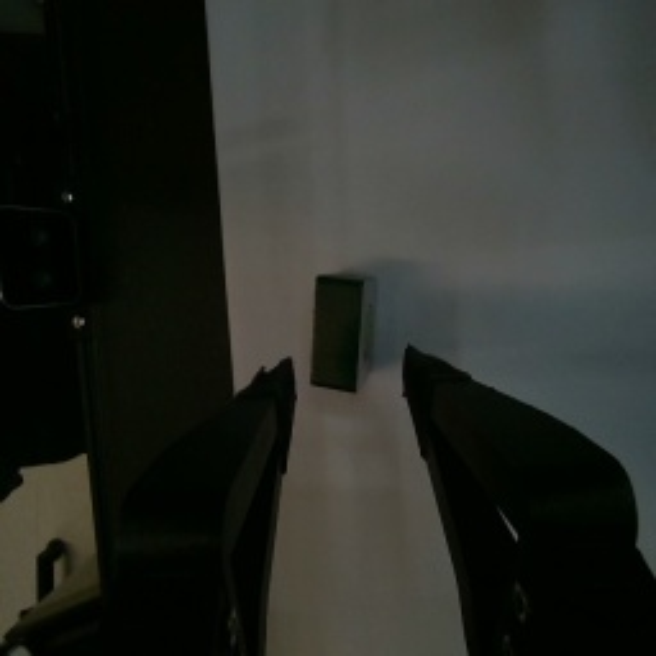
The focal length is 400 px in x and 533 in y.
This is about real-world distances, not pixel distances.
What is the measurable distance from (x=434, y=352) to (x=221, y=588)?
0.144m

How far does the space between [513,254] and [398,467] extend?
3.77 inches

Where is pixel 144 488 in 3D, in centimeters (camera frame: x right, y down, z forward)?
(-3.5, 2.3, 7.6)

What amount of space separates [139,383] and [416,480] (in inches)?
6.61

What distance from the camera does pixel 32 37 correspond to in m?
0.240

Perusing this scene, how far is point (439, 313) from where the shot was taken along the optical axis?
0.634 ft

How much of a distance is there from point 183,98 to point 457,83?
143mm

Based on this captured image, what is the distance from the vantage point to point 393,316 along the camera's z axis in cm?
19.9

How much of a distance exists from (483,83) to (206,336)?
0.170m

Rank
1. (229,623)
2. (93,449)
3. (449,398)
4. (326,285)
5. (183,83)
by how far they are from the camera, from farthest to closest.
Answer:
(93,449) > (183,83) > (326,285) > (449,398) > (229,623)

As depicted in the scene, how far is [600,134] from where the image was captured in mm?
169

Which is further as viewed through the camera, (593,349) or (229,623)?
(593,349)

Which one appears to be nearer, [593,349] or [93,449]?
[593,349]

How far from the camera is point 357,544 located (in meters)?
0.216

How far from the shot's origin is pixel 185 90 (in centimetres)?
21.6

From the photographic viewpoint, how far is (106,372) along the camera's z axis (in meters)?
0.248

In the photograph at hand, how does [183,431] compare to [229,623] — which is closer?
[229,623]

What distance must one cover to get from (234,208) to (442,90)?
0.113 metres

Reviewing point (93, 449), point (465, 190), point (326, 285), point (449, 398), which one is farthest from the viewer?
point (93, 449)

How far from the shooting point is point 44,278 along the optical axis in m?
0.248

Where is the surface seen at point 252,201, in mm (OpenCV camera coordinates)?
(-41, -50, 211)

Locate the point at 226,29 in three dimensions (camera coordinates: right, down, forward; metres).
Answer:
(-0.054, -0.116, 0.206)

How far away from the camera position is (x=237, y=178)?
212 millimetres
